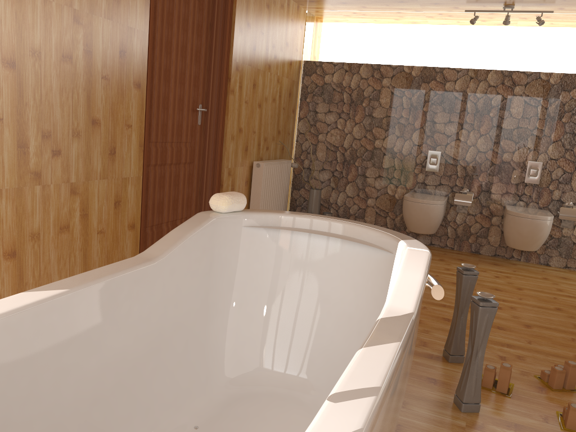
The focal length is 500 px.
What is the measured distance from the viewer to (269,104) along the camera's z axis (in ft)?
15.1

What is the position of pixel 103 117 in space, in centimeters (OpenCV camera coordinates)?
(-98, -53, 265)

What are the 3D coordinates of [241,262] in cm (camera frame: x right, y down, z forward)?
(-19, 18, 198)

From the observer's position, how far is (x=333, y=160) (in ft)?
17.0

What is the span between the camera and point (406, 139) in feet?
16.0

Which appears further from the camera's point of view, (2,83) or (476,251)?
(476,251)

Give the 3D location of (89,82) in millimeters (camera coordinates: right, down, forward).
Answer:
(-1006, -676, 2525)

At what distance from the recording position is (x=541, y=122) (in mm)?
4432

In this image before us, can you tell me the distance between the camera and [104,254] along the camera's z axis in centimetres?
283

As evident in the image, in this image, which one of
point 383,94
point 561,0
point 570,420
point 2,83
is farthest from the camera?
point 383,94

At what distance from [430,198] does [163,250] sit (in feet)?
11.1

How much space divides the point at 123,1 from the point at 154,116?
2.65 ft

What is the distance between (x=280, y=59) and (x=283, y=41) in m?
0.17

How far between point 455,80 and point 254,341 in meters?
3.61

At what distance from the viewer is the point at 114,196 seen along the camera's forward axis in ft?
9.29

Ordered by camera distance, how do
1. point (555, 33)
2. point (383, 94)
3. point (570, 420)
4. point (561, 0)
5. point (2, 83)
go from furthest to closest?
point (383, 94)
point (555, 33)
point (561, 0)
point (2, 83)
point (570, 420)

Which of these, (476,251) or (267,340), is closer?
(267,340)

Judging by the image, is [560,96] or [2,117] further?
[560,96]

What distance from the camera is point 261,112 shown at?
447cm

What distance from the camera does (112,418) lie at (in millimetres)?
1388

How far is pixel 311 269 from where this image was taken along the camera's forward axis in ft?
6.64

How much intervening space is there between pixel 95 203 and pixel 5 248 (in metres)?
0.56

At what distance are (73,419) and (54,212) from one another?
1431mm
